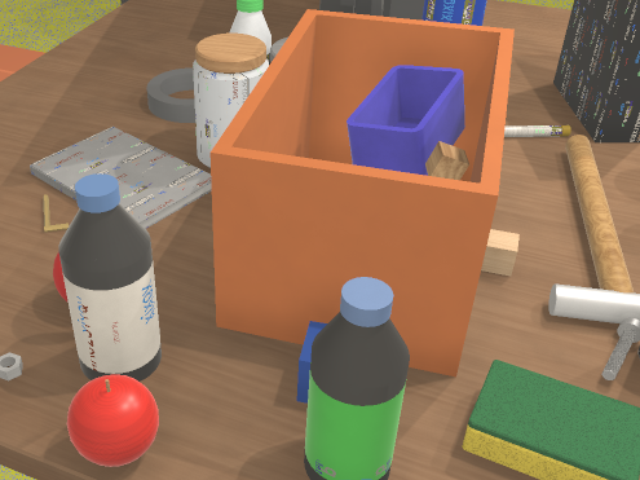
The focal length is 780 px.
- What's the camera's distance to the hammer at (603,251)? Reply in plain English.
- It's 0.736 m away.
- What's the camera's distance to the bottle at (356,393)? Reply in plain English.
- It's 0.467 m away.
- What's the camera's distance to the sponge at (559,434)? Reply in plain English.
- It's 0.548 m away.
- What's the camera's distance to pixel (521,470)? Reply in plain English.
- It's 0.555 m away.
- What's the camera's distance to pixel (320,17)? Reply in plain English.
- It's 0.786 m away.
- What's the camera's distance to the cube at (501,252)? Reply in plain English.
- It's 0.726 m away.
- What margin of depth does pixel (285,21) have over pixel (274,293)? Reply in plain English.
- 0.610 m.
